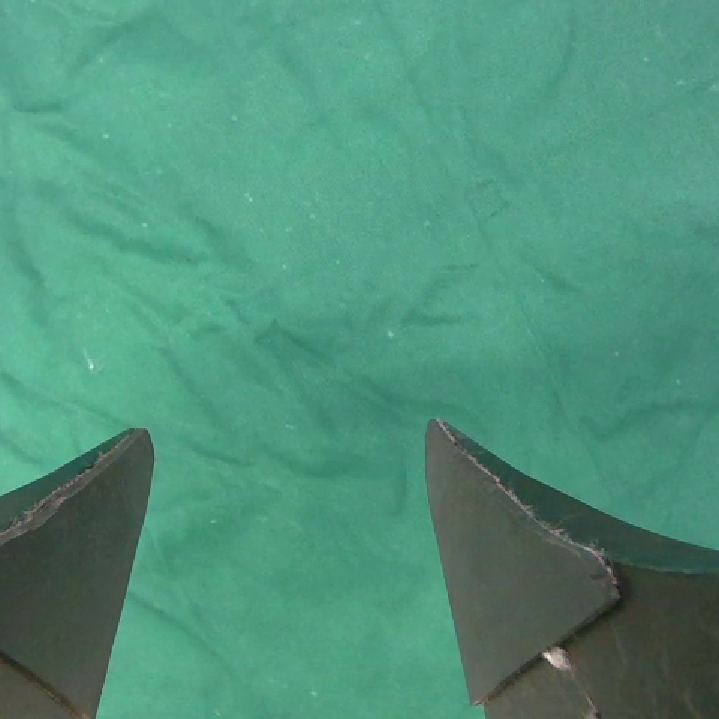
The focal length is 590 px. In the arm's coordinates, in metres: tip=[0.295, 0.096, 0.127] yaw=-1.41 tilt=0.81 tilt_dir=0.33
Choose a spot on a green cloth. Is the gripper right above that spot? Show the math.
Green cloth: pixel (279, 232)
Going straight down, the gripper lands at: (338, 391)
Gap right in the image ≈ -0.024 m
Gap up in the image ≈ 0.066 m
Image right, in the arm's axes = (cos(yaw), sin(yaw)) = (cos(-1.41), sin(-1.41)) = (0.160, -0.987)
Image up, in the arm's axes = (-sin(yaw), cos(yaw)) = (0.987, 0.160)
Move = gap right × image right + gap up × image up = -0.024 × (0.160, -0.987) + 0.066 × (0.987, 0.160) = (0.061, 0.034) m
Target = tip + move = (0.295, 0.096) + (0.061, 0.034) = (0.356, 0.130) m
Distance to move = √(0.061² + 0.034²) = 0.070 m
Lined up (within 0.02 m)? 0.070 ≥ 0.02, so no
